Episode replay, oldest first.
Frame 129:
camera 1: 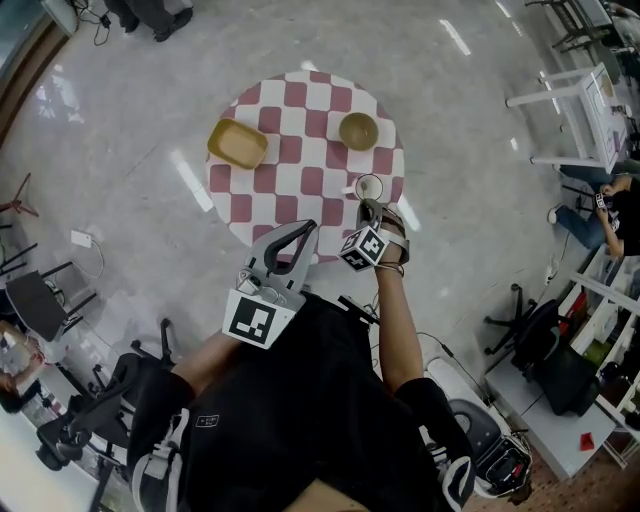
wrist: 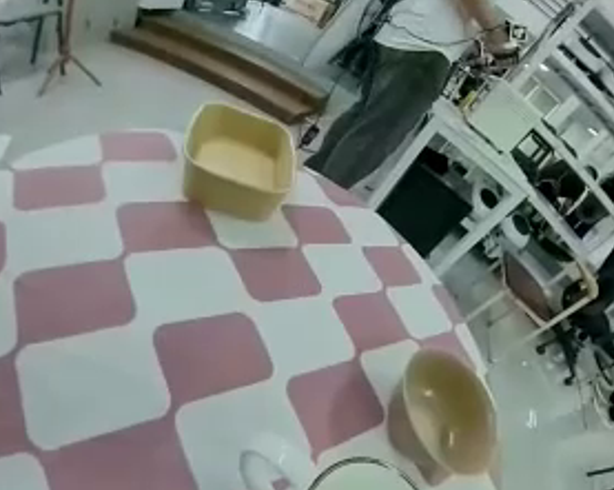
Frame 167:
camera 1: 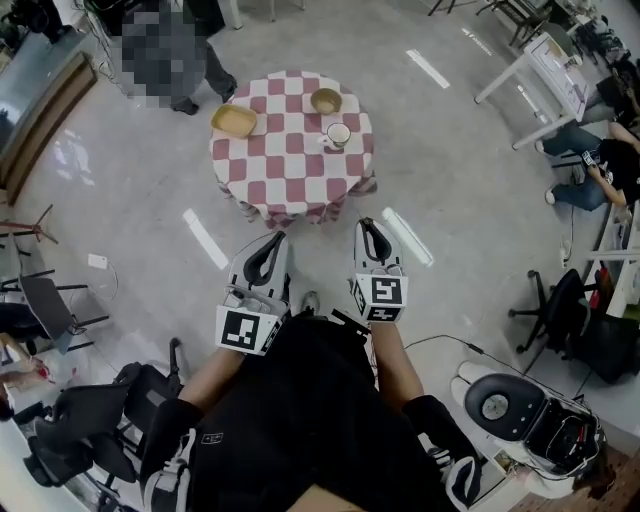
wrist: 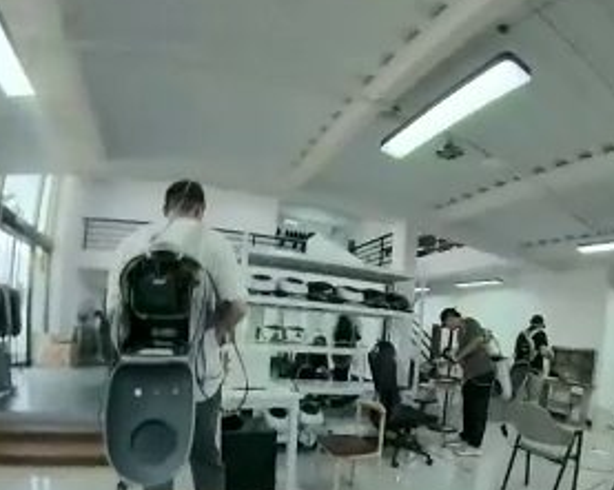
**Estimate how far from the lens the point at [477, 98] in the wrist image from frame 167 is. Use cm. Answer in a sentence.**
Relative to the camera, the point at [477, 98] in the wrist image from frame 167 sits at a depth of 183.0 centimeters.

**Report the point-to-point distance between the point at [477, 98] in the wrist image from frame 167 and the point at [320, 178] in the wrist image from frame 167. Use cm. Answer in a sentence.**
As the crow flies, the point at [477, 98] in the wrist image from frame 167 to the point at [320, 178] in the wrist image from frame 167 is 214.1 centimeters.

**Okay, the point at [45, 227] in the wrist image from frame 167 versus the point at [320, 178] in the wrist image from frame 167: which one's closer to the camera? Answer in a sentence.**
Between the point at [45, 227] in the wrist image from frame 167 and the point at [320, 178] in the wrist image from frame 167, the one that comes first in depth is the point at [320, 178] in the wrist image from frame 167.

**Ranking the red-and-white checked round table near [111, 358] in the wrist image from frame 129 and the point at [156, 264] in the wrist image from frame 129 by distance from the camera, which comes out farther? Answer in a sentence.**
When the red-and-white checked round table near [111, 358] in the wrist image from frame 129 and the point at [156, 264] in the wrist image from frame 129 are compared by camera distance, the farther is the point at [156, 264] in the wrist image from frame 129.

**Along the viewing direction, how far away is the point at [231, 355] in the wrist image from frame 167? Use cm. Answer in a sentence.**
The range from the camera to the point at [231, 355] in the wrist image from frame 167 is 196.8 centimeters.

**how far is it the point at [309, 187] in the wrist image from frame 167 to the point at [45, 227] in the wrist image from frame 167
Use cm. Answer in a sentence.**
The 3D distance between the point at [309, 187] in the wrist image from frame 167 and the point at [45, 227] in the wrist image from frame 167 comes to 539.8 centimeters.

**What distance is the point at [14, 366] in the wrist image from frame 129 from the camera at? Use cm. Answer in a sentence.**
The distance from the camera to the point at [14, 366] in the wrist image from frame 129 is 16.8 centimeters.

